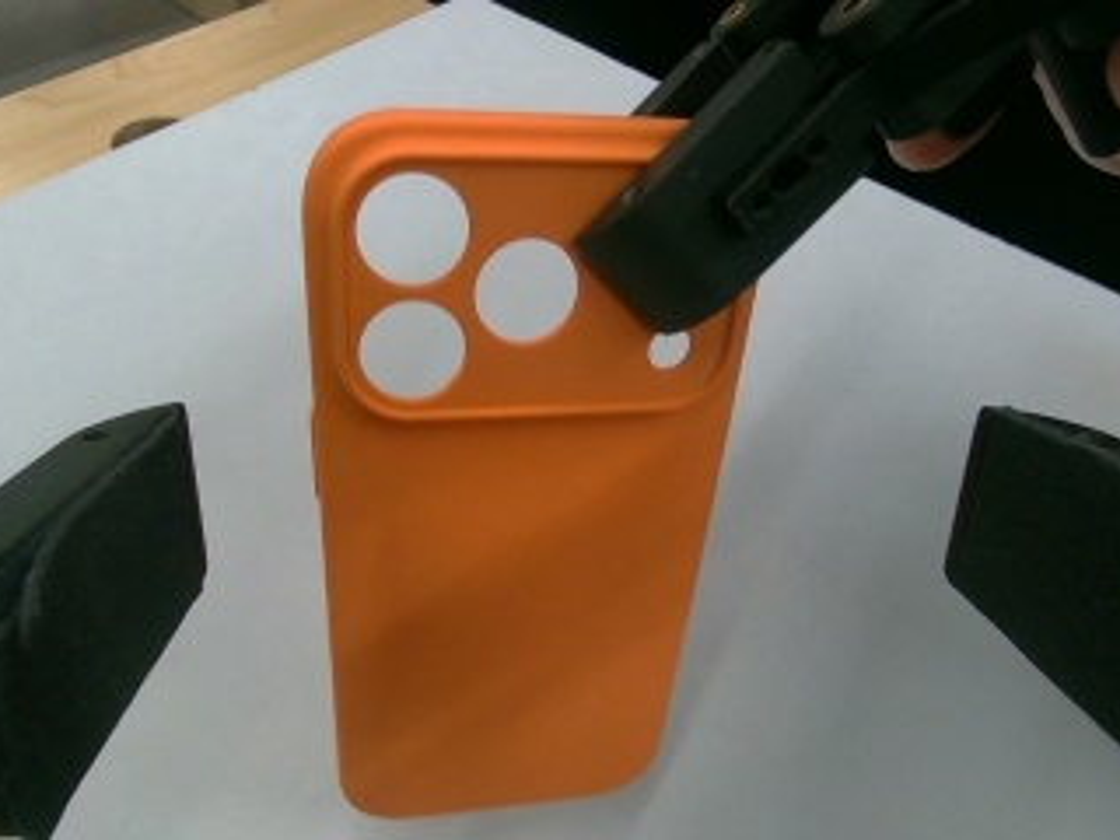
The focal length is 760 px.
- width of the orange phone case at (516,484)?
- 7.2 centimeters.
- Please report the distance between the lens and the orange phone case at (516,484).
- 13.3 centimeters.
